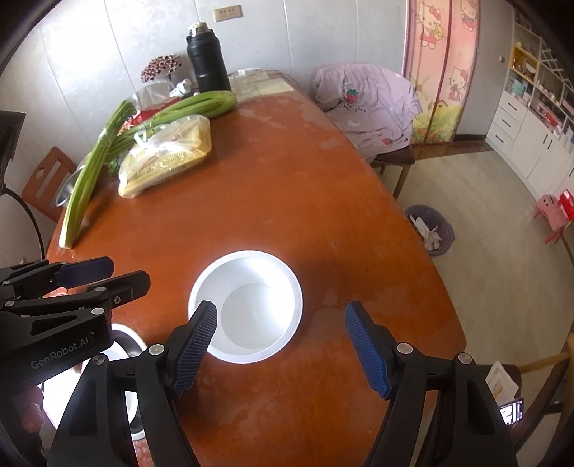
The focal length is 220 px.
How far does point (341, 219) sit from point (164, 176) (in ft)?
1.069

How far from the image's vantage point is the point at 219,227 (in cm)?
31.1

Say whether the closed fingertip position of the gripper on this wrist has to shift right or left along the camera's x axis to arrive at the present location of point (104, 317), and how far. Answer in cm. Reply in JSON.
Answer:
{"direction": "left", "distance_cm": 8.1}

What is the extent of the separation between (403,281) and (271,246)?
0.568 feet

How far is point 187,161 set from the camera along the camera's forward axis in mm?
360

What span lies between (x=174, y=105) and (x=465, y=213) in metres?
1.714

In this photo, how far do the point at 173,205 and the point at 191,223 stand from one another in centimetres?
6.8

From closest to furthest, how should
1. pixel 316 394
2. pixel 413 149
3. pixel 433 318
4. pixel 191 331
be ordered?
pixel 191 331 → pixel 316 394 → pixel 433 318 → pixel 413 149

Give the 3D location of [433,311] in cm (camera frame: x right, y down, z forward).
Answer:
(17.8, 7.9, 21.2)

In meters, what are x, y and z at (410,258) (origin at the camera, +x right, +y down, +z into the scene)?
(0.163, 0.016, 0.252)

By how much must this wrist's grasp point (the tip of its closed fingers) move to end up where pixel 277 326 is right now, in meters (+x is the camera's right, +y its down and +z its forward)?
(-0.007, 0.048, 0.093)

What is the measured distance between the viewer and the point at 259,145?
410 millimetres

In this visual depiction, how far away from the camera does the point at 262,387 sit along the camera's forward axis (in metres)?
0.196

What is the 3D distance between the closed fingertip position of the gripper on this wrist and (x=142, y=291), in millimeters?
100

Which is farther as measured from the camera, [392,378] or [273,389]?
[273,389]

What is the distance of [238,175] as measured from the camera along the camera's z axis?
1.202ft

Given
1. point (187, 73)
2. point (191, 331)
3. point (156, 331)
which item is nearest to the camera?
point (191, 331)

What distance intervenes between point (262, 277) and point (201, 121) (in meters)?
0.395

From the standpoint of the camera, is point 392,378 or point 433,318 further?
point 433,318

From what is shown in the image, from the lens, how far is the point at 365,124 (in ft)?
3.095

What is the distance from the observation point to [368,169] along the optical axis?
1.126 feet

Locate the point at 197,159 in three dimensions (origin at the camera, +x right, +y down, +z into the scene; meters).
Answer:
(-0.158, -0.159, 0.364)

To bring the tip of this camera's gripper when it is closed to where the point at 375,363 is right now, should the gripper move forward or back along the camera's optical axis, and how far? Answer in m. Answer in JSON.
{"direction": "back", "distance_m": 0.057}

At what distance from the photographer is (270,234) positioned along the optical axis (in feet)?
0.967

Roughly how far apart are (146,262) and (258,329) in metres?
0.207

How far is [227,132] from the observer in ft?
1.509

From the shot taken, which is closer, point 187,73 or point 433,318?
point 433,318
